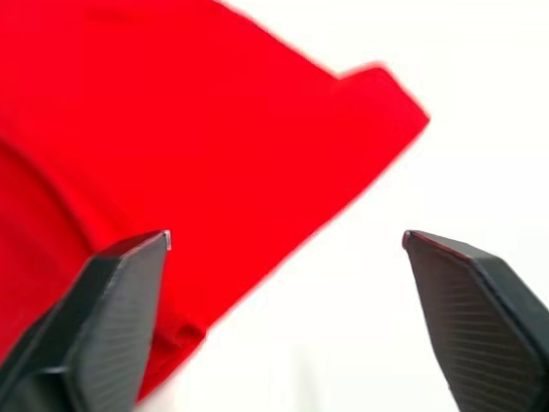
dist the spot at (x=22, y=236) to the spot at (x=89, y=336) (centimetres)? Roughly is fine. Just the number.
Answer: 13
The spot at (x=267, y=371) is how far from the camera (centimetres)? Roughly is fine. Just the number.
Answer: 14
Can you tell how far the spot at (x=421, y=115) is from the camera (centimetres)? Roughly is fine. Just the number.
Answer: 23
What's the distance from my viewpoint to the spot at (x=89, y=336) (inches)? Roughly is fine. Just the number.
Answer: 2
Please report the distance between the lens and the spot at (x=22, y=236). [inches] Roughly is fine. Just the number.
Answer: 6
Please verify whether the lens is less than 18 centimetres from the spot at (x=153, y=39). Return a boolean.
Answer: false
